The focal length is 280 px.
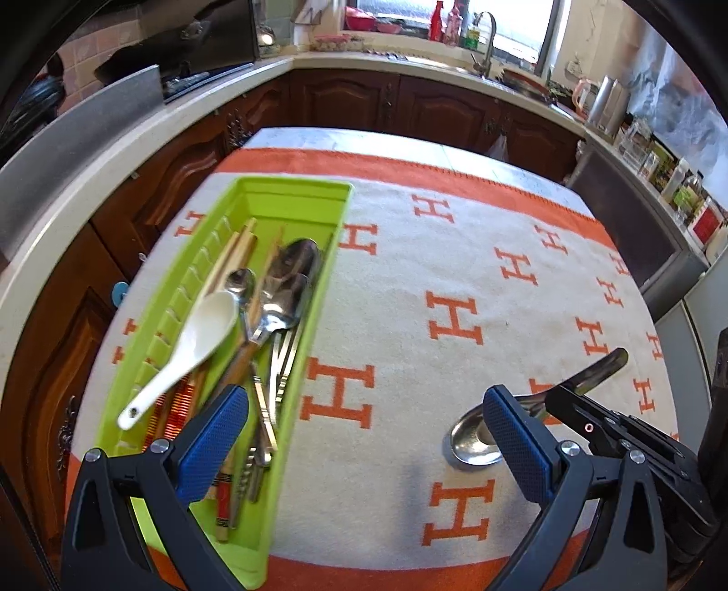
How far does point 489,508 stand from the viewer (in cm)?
13.9

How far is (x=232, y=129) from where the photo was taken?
0.468 m

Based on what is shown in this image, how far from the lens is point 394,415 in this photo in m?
0.174

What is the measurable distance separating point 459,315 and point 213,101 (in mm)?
523

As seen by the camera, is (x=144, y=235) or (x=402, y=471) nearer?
(x=402, y=471)

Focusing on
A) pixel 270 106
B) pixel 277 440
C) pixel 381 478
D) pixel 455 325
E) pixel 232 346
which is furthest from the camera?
pixel 270 106

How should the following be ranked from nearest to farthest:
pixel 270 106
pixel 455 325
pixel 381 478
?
pixel 381 478 < pixel 455 325 < pixel 270 106

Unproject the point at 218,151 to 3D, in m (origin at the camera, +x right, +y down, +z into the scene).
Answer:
(-0.297, -0.324, 0.456)

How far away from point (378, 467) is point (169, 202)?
0.467 meters

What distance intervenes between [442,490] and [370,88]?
99.7 centimetres

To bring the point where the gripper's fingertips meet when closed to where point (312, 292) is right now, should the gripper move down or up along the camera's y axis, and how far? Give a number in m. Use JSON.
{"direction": "up", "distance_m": 0.046}

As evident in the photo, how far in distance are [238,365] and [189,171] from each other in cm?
42.0

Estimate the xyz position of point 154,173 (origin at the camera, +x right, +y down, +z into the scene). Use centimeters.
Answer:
(-30.5, -19.8, 29.1)

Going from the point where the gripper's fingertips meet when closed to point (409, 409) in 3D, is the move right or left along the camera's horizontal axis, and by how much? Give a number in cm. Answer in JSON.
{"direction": "right", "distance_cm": 3.2}

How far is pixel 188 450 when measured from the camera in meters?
0.064

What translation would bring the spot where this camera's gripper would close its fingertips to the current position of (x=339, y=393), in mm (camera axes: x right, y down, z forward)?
(-15, 22, 49)

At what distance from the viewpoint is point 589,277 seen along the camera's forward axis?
0.906 feet

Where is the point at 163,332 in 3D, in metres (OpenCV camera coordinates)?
(-0.141, 0.017, 0.162)

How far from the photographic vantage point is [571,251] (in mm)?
301

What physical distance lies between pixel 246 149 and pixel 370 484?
45.3 centimetres

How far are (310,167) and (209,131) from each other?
0.273 m

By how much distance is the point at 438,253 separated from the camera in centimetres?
26.1

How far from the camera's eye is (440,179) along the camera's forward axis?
1.137 ft

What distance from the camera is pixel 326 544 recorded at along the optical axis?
4.82 inches

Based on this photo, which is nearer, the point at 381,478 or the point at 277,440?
the point at 277,440

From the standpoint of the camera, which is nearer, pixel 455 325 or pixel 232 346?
pixel 232 346

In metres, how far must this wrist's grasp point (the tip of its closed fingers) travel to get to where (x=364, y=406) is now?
0.055
